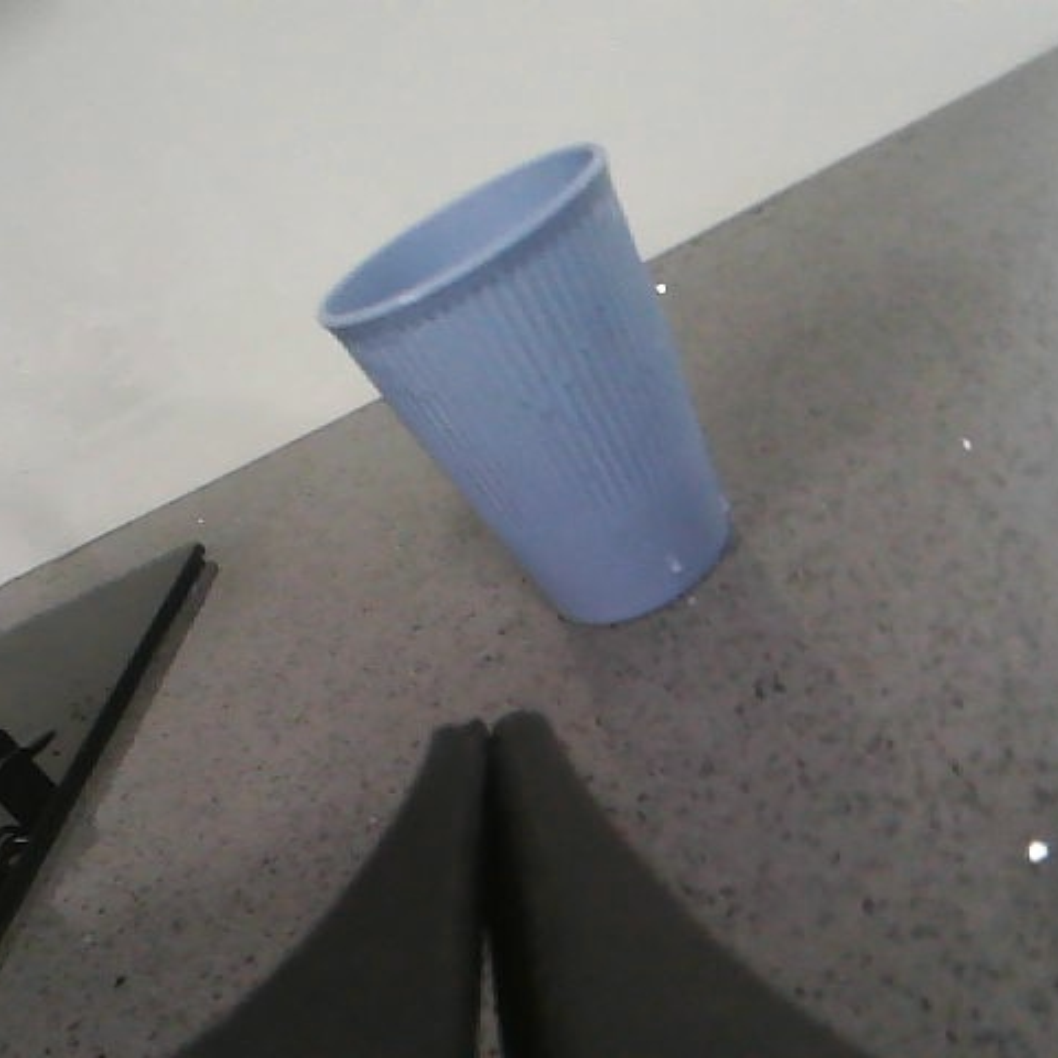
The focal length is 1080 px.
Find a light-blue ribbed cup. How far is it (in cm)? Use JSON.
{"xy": [510, 329], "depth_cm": 24.0}
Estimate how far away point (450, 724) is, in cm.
29.5
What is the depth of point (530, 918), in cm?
7.7
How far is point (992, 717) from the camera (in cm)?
20.6
